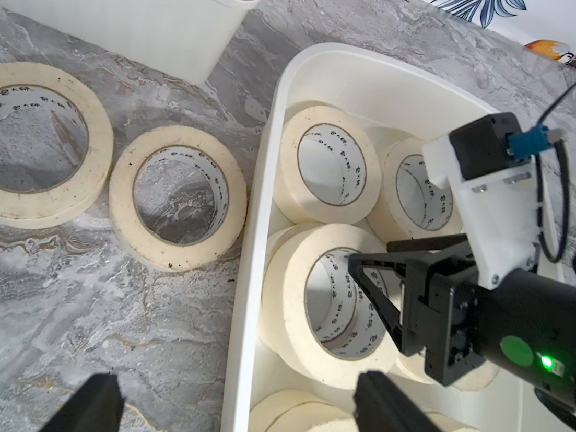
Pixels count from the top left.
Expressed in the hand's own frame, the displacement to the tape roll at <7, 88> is 6.8 in to the left, 1.5 in up and 8.1 in forward.
